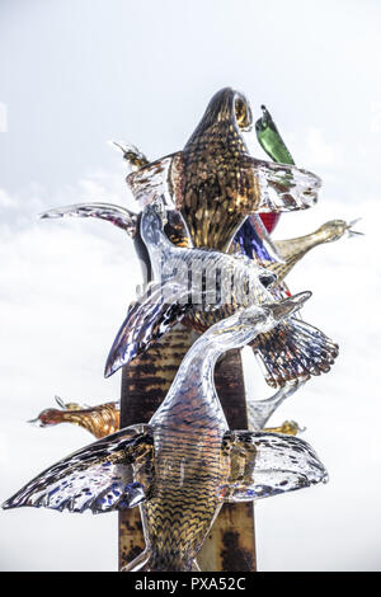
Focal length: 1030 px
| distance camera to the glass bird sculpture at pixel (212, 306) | 2.09 m |
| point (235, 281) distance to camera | 2.08 m |
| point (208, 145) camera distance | 2.26 m |
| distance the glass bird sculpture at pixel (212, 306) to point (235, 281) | 0.07 m |
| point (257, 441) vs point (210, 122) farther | point (210, 122) |
